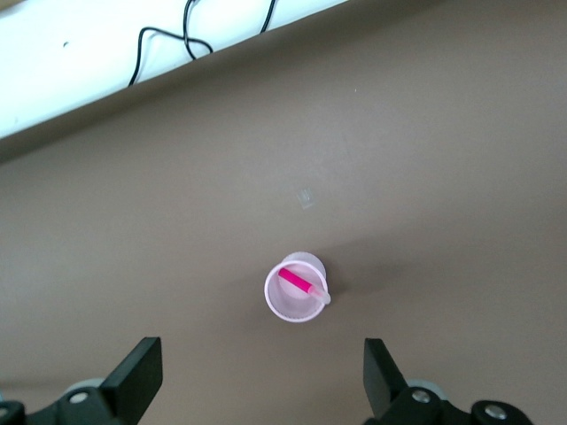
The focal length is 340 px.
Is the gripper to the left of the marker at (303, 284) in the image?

Yes

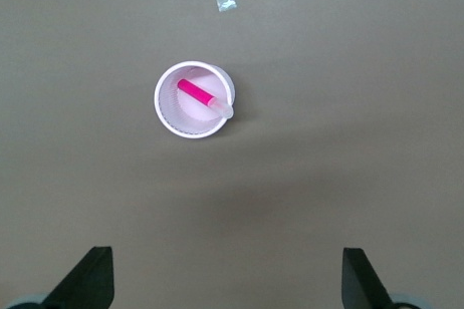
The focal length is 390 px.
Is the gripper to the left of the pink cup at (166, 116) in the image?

No

